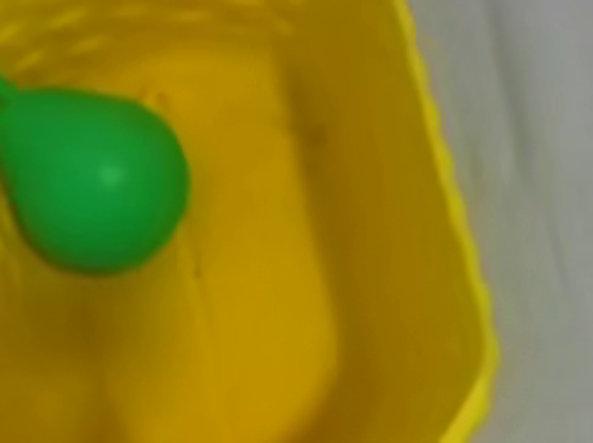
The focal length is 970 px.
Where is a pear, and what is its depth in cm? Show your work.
Position in the image: (88, 180)
Edge pixels: (53, 264), (91, 92)
Apparent size = √((91 - 53)² + (264 - 92)²) = 176 px
Actual size ≈ 6.6 cm
Depth = focal length · actual size / apparent size = 970 · 6.6 / 176 = 36.4 cm
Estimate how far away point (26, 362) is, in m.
0.364
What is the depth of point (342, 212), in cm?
38.7
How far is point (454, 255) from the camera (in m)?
0.290
